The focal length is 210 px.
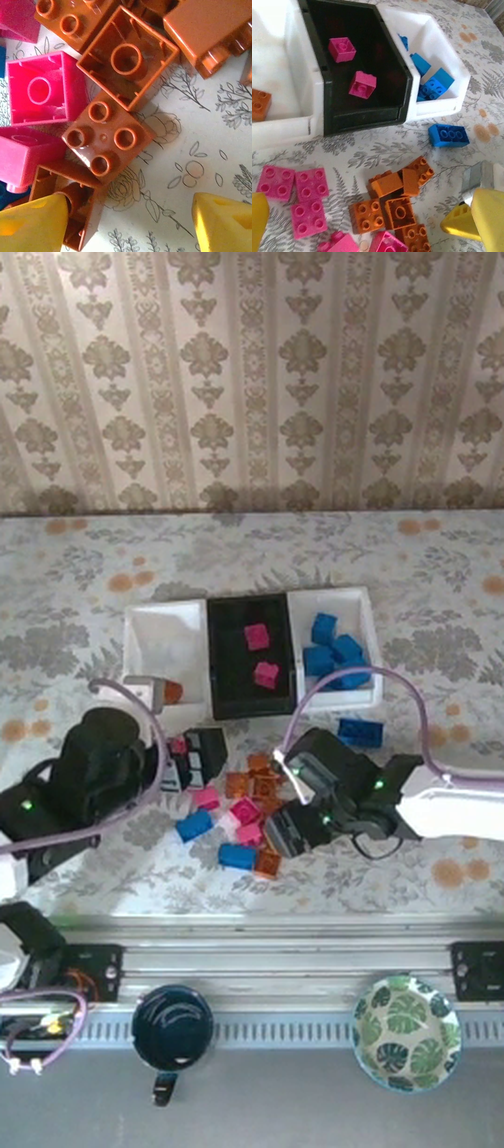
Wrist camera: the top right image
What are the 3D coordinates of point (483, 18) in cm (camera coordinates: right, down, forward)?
(34.8, -35.8, 69.5)

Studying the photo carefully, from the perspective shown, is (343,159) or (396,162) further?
(396,162)

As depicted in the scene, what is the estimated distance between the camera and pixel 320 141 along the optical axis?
258 mm

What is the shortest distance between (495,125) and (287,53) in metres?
0.42

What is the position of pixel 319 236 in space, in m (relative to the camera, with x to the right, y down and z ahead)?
(-0.062, 0.116, 0.210)

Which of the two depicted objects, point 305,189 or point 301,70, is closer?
point 305,189

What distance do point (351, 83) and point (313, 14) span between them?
4.21 inches

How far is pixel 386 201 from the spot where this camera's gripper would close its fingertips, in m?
0.16

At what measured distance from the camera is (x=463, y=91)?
341mm

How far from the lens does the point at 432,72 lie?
38.3cm

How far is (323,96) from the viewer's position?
0.21m

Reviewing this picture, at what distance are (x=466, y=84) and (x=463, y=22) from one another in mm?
378

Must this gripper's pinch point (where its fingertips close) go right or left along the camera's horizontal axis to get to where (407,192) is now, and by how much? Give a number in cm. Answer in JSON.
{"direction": "right", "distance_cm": 3.8}

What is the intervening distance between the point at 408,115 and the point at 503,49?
534 mm

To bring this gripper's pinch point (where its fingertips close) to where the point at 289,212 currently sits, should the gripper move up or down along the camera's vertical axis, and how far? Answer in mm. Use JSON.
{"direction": "down", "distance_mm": 56}

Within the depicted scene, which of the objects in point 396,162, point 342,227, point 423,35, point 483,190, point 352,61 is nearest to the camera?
point 483,190

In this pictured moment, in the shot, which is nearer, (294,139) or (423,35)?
(294,139)

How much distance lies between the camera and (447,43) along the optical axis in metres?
0.36

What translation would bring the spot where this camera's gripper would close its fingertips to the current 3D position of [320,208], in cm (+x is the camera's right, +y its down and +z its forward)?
(-5.3, 4.9, 10.8)

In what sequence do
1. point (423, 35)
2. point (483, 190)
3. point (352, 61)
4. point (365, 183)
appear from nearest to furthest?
point (483, 190)
point (365, 183)
point (352, 61)
point (423, 35)

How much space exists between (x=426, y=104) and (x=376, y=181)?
0.14 metres

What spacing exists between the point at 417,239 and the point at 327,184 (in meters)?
0.12

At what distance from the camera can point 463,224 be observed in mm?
249

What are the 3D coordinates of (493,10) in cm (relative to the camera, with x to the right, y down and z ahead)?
(40.8, -40.8, 74.4)

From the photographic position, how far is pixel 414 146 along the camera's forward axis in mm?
319

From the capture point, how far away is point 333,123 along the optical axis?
230 millimetres

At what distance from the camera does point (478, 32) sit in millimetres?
626
